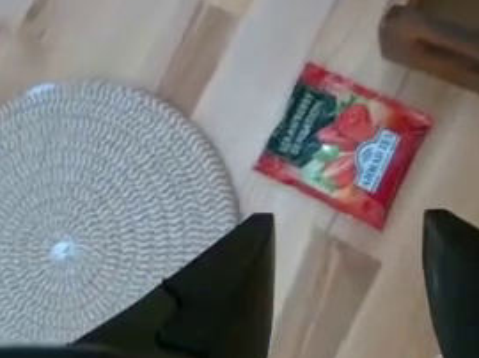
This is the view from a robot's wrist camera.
the red strawberry sachet at (x=345, y=140) real width: 2.8in
